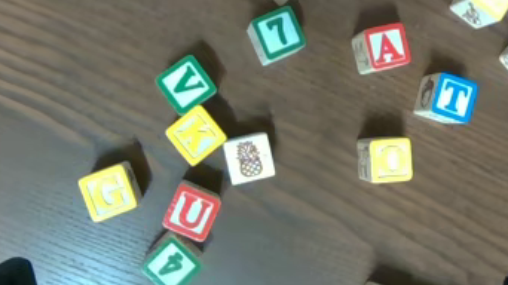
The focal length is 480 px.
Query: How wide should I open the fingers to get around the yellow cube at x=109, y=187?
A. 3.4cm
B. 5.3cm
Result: A
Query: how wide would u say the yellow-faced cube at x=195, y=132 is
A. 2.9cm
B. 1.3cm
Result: A
